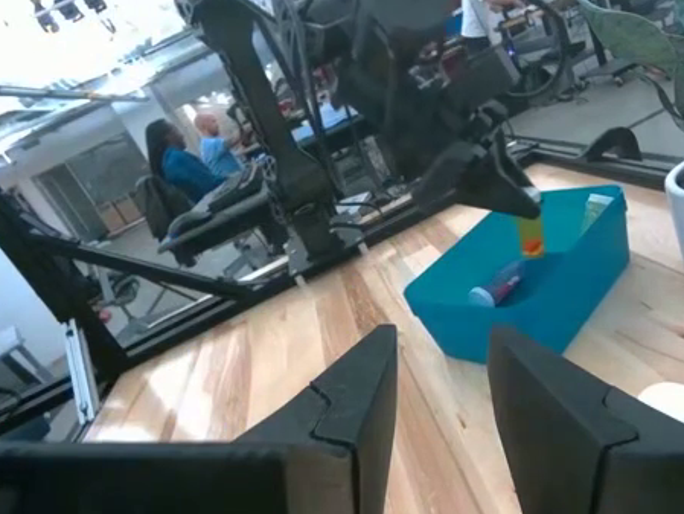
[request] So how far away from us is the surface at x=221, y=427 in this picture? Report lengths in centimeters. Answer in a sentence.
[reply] In this image, the depth of the surface at x=221, y=427 is roughly 50.4cm.
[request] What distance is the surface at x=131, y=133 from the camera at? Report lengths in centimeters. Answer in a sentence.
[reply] The surface at x=131, y=133 appears at a camera distance of 358.0cm.
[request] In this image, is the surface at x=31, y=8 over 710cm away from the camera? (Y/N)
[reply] N
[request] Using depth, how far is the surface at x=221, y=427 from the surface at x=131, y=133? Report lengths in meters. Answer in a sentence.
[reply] The surface at x=221, y=427 and the surface at x=131, y=133 are 3.500m apart.
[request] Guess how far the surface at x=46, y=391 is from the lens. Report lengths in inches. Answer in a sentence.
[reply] From where the picture was taken, the surface at x=46, y=391 is about 32.7in away.
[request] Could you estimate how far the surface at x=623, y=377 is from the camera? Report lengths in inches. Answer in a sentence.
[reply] The z-distance from the camera to the surface at x=623, y=377 is 12.0in.
